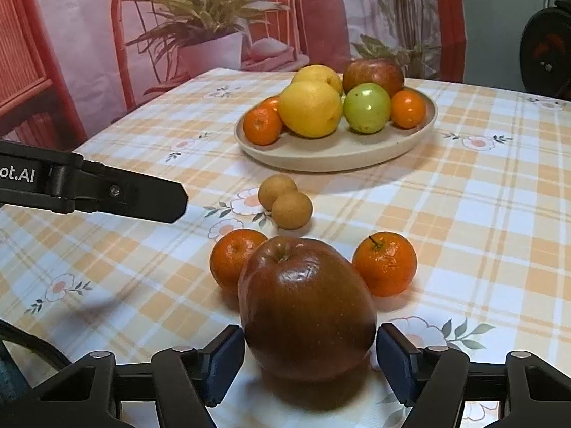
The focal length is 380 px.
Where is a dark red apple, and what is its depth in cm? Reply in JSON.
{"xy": [307, 309], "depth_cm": 12.7}
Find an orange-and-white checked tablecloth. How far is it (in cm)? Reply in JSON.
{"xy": [555, 217], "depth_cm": 23.0}
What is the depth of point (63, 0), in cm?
51.2
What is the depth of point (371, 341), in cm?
14.2
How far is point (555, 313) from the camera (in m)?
0.173
